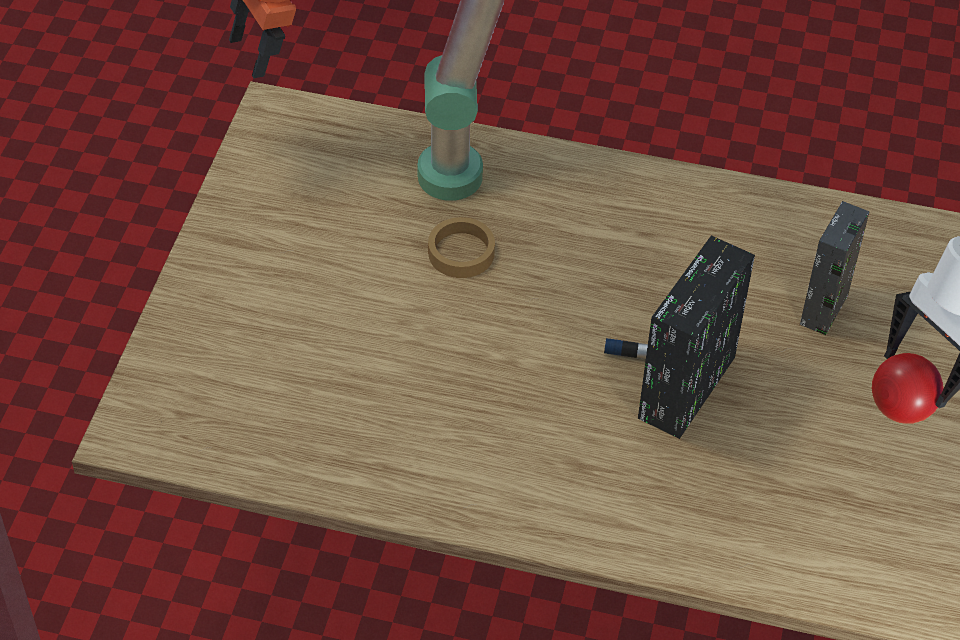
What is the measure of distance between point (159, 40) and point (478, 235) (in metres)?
1.86

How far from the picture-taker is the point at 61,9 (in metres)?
4.40

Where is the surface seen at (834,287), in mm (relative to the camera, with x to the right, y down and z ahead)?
(474, -43, 2536)

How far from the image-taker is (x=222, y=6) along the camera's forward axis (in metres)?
4.42

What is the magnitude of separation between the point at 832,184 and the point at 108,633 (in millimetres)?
1806

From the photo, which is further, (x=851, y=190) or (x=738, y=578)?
(x=851, y=190)

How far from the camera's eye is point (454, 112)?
2.63m

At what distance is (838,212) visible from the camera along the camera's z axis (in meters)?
2.52

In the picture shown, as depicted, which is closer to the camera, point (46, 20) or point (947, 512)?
point (947, 512)

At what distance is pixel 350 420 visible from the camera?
2506 millimetres

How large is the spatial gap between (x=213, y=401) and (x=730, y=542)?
0.70 metres

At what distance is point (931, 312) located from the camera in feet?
6.74

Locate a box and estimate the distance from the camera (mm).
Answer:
[834, 267], 2510 mm

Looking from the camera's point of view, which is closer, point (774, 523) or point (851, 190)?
point (774, 523)

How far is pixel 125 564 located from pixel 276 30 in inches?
51.39

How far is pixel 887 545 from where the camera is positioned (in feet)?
7.86

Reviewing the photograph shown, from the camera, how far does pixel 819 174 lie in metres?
4.10

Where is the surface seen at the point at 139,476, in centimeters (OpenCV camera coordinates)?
(-43.9, 20.2, 244.5)
